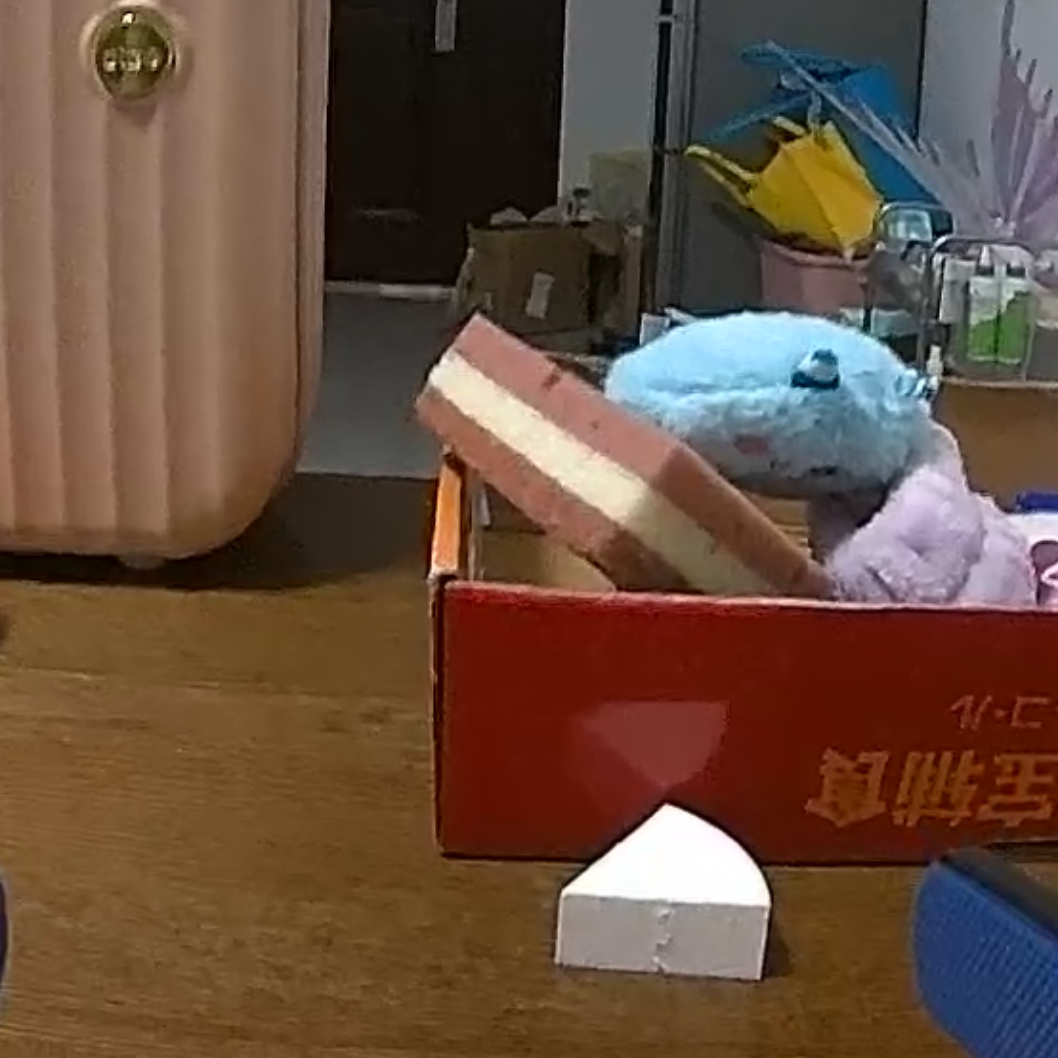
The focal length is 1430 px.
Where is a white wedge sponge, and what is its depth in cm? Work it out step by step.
Position in the image: (663, 917)
Endpoints: (568, 882), (771, 899)
Apparent size = sqrt((771 - 568)**2 + (899 - 882)**2) = 204 px
Physical size ~ 4.3 cm
Distance = focal length * physical size / apparent size = 1430 * 4.3 / 204 = 30.1 cm
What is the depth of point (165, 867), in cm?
32.5
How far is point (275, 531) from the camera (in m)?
0.534
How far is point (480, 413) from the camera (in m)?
0.359
